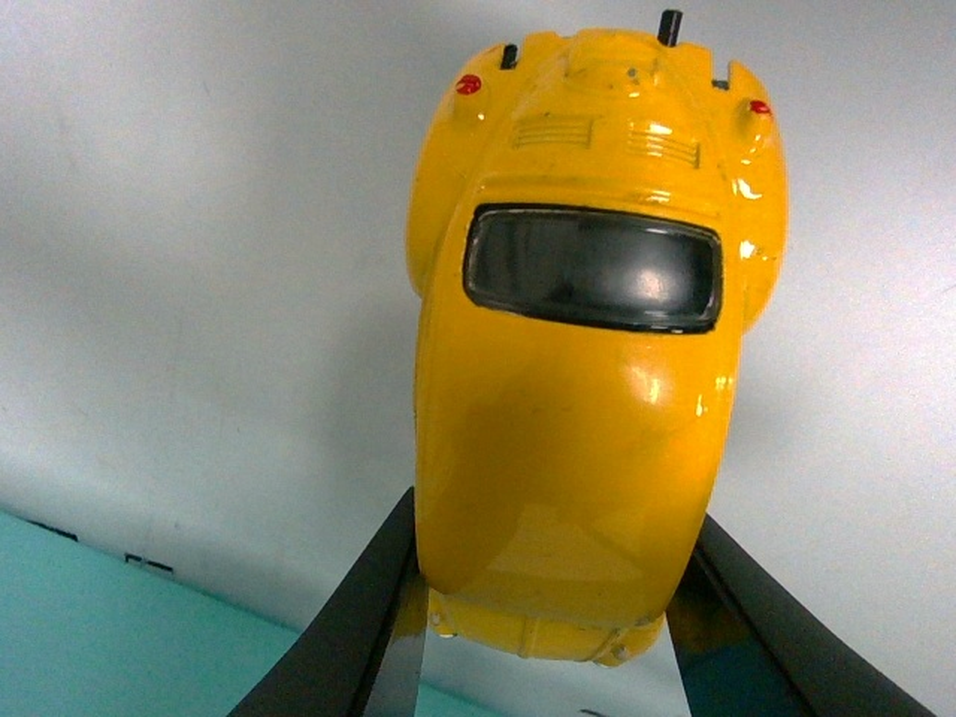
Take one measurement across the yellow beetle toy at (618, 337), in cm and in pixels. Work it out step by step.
Physical size ≈ 3.6 cm
Endpoints: (418, 337), (741, 337)
Apparent size = 741 - 418 = 323 px
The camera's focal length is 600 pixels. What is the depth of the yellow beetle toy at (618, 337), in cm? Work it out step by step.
Distance = focal length × physical size / apparent size = 600 × 3.6 / 323 = 6.7 cm
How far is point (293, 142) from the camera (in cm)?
13.9
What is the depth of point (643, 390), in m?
0.06
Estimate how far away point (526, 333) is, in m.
0.06
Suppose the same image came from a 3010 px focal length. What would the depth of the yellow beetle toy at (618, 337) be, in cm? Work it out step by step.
Distance = focal length × physical size / apparent size = 3010 × 3.6 / 323 = 33.5 cm
